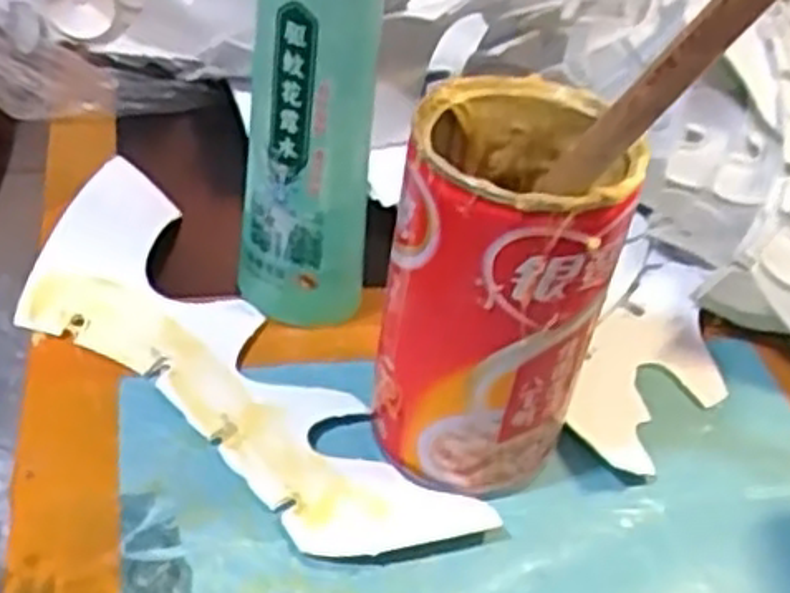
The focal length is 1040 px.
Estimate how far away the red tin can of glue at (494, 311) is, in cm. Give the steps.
Edge pixels: (547, 80), (431, 485)
Actual size ≈ 12.9 cm
Size in the image = √((547 - 431)² + (485 - 80)²) = 421 px
Depth = focal length · actual size / size in the image = 1040 · 12.9 / 421 = 31.9 cm
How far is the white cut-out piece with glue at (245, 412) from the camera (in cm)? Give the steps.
Edge pixels: (95, 173), (471, 535)
Actual size ≈ 18.4 cm
Size in the image = √((471 - 95)² + (535 - 173)²) = 522 px
Depth = focal length · actual size / size in the image = 1040 · 18.4 / 522 = 36.7 cm
